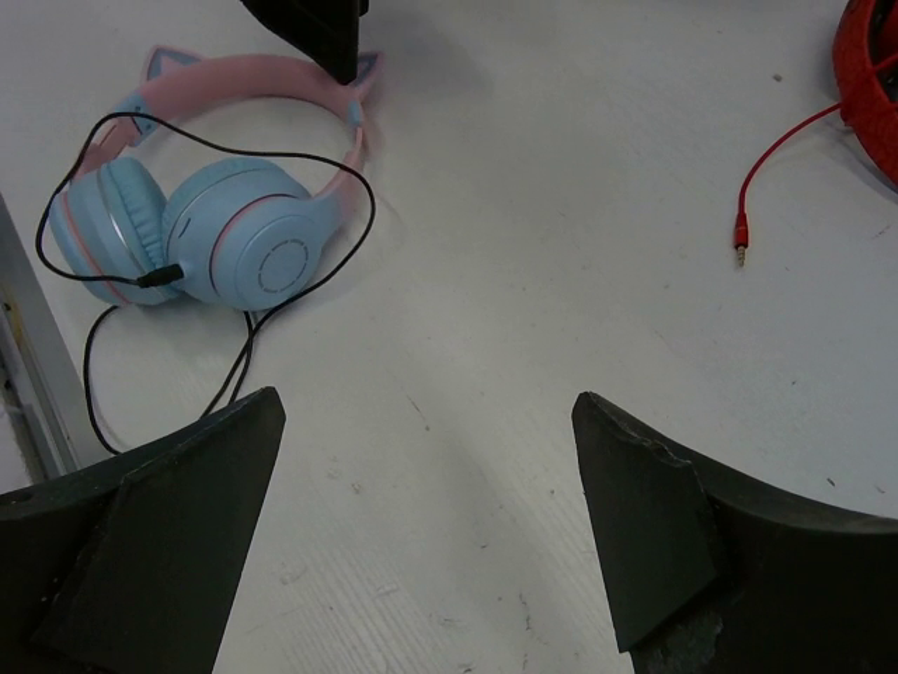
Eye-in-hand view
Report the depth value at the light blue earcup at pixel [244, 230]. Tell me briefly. 11 inches or so.
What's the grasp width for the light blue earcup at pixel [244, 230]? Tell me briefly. Maybe 3 inches.
